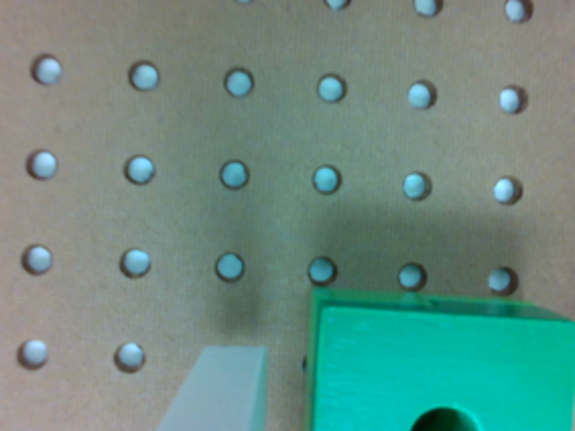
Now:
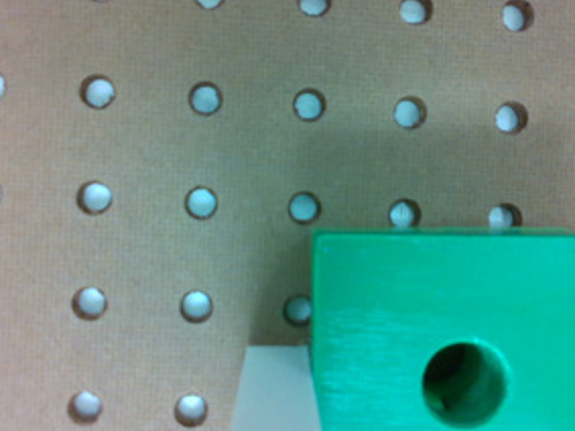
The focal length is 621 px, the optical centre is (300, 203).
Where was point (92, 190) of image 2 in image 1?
[133, 255]
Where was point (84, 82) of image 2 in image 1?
[127, 161]
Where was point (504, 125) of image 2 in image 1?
[502, 195]
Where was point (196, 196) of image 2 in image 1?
[225, 261]
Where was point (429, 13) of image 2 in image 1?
[434, 98]
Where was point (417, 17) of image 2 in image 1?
[423, 101]
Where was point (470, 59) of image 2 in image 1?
[470, 139]
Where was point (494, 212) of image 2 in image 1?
[493, 274]
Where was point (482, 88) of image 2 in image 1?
[481, 164]
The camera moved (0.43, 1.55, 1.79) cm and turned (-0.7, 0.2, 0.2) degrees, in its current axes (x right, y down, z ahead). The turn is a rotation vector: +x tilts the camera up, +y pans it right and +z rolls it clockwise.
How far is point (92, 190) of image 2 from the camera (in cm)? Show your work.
Same point in image 1: (133, 255)
Lens distortion: small
Corrected for the turn = (133, 255) rotated by (0.7, -0.2, -0.2) degrees = (131, 248)
Parallax in y = 248 - 190 = 58 px
Pixels from centre = 248 - 203 = 45 px
Depth = (focal length × move down - pixels from centre × move ahead) / parallax = (621 × 1.55 - 45 × 1.79) / 58 = (962.55 - 80.55) / 58 = 882 / 58 = 15.2 cm
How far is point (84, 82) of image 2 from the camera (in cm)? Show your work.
Same point in image 1: (127, 161)
Lens distortion: small
Corrected for the turn = (127, 161) rotated by (0.7, -0.2, -0.2) degrees = (124, 154)
Parallax in y = 154 - 82 = 72 px
Pixels from centre = 154 - 203 = -49 px
Depth = (focal length × move down - pixels from centre × move ahead) / parallax = (621 × 1.55 - (-49) × 1.79) / 72 = (962.55 - (-87.71)) / 72 = 1050.26 / 72 = 14.6 cm
